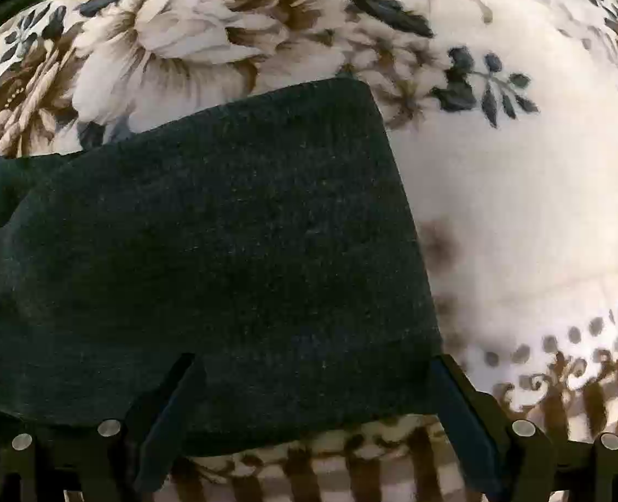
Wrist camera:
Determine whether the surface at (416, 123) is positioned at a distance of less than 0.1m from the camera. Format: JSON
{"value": false}
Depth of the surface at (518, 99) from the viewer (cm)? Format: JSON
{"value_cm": 19.7}
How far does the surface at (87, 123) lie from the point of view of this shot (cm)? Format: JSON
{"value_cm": 20.0}
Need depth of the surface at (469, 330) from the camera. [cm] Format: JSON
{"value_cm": 18.2}
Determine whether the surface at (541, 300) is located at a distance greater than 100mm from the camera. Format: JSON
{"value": true}
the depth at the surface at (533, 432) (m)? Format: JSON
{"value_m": 0.062}
